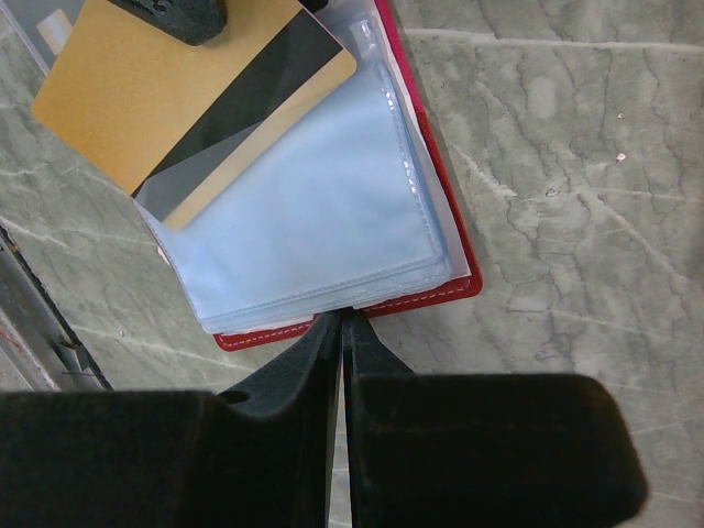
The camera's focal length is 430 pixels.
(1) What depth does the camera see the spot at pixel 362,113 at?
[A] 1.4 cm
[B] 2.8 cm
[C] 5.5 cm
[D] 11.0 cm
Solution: [D] 11.0 cm
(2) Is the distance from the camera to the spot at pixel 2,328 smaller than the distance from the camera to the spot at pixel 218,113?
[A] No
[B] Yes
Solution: [A] No
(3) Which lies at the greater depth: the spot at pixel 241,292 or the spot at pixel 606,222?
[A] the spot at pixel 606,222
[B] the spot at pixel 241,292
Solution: [B] the spot at pixel 241,292
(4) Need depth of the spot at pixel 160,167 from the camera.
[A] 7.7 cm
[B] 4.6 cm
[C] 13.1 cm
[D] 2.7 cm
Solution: [C] 13.1 cm
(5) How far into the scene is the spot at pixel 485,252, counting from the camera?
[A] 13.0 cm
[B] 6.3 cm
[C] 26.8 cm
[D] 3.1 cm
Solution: [A] 13.0 cm
